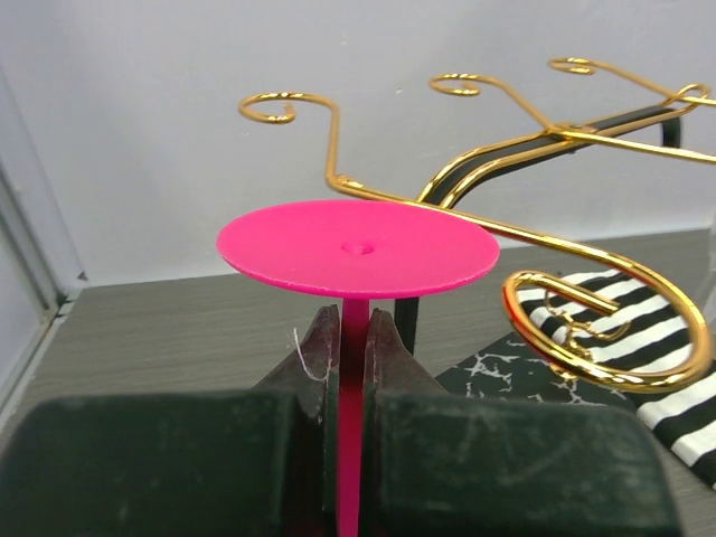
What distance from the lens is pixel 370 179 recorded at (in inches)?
23.78

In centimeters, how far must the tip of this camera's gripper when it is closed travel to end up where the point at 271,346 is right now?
37.3

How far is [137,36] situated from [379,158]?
0.310 metres

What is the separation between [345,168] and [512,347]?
310mm

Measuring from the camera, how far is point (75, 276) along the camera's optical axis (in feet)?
1.978

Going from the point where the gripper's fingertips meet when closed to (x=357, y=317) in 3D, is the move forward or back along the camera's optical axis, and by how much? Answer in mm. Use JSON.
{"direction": "back", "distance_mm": 27}

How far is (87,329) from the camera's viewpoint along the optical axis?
1.729ft

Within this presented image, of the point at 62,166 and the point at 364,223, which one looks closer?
the point at 364,223

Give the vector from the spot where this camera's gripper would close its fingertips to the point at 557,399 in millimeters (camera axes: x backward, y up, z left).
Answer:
(-267, -107, -193)

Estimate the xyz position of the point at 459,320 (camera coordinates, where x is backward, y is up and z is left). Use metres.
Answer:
(-0.539, -0.061, -0.124)

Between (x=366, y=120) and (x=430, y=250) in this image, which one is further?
(x=366, y=120)

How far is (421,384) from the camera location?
85 millimetres

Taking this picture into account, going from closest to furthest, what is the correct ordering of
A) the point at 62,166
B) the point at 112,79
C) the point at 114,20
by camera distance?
1. the point at 114,20
2. the point at 112,79
3. the point at 62,166

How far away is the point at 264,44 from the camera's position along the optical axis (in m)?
0.490

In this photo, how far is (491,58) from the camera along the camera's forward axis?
0.543m

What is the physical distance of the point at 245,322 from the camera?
21.10 inches

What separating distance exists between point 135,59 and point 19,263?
29.1 centimetres

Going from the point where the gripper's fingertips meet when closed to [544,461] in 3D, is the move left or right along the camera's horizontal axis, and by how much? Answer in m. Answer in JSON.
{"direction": "right", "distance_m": 0.016}

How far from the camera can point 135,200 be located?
1.842 feet

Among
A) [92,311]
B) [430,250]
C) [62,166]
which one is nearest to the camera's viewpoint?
[430,250]

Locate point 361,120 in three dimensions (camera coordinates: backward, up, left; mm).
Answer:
(-557, 191, -4)

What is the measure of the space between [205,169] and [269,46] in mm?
168

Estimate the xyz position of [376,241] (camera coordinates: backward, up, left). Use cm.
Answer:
(-12.0, 0.8, -0.5)

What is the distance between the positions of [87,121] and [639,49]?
694mm

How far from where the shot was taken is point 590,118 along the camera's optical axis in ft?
2.008

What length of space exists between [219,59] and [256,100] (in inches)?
2.24
